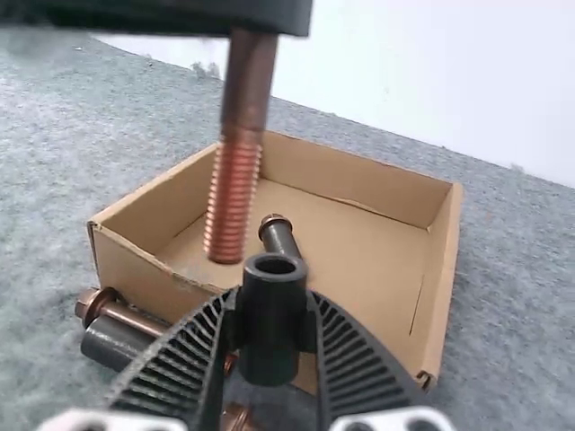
[request] Please report the distance between the lens and the box at (377, 193). [m] Leave out the unit.
[reply] 0.280
[request] Which object has the greater depth, the dark sleeve at (116, 344) or the point at (91, 195)?
[reply] point at (91, 195)
[request] How far is the black sleeve at (272, 314) away from the box at (377, 193) in m? Leave out the unit.
[reply] 0.181
[request] Tell me the distance from the viewpoint to the black sleeve at (272, 314). [m] Leave out the unit.
[reply] 0.115
[request] From the camera, how far is the point at (225, 247) in m? Leave out the unit.
[reply] 0.087
